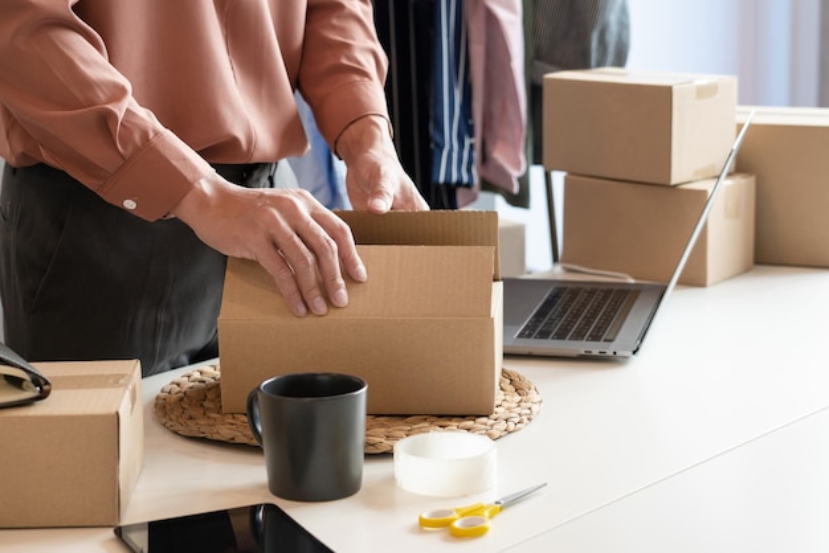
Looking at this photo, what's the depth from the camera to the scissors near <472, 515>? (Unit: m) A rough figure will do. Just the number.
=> 1.3
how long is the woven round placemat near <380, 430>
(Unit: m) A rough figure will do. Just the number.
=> 0.3
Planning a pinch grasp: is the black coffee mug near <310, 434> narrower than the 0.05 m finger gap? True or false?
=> False
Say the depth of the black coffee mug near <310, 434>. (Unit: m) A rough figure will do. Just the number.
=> 1.3
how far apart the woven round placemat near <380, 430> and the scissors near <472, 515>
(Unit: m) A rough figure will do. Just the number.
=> 0.2
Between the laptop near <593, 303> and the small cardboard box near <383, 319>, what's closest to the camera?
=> small cardboard box
